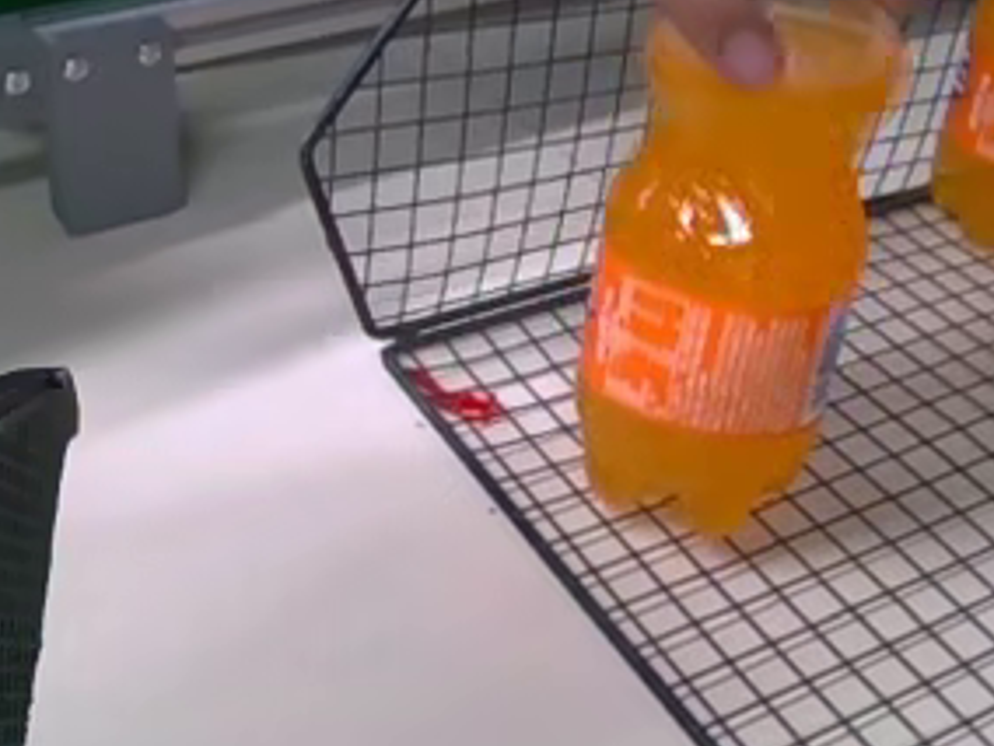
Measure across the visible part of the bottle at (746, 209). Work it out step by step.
True size ~ 5.8 cm
Edges: (617, 177), (865, 239)
Size in pixels = sqrt((865 - 617)**2 + (239 - 177)**2) = 256 px
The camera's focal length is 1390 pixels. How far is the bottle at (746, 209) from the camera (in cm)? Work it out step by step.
Distance = focal length * true size / size in pixels = 1390 * 5.8 / 256 = 31.5 cm
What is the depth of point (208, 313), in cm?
44.1
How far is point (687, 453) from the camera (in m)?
0.335
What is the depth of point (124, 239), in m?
0.471
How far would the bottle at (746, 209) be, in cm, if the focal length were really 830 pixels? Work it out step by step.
Distance = focal length * true size / size in pixels = 830 * 5.8 / 256 = 18.8 cm
